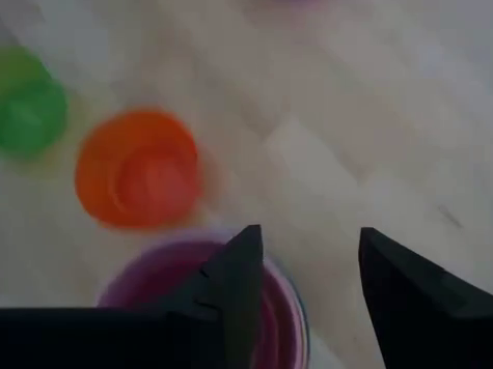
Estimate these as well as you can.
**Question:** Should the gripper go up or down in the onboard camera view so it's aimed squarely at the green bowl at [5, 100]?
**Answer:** Up.

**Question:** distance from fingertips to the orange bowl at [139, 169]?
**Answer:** About 11.5 inches.

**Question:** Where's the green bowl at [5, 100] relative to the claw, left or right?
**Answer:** Left.

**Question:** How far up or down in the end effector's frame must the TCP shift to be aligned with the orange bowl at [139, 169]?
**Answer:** Down: 2.2 inches.

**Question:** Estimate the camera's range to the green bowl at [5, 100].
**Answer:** About 15.0 inches.

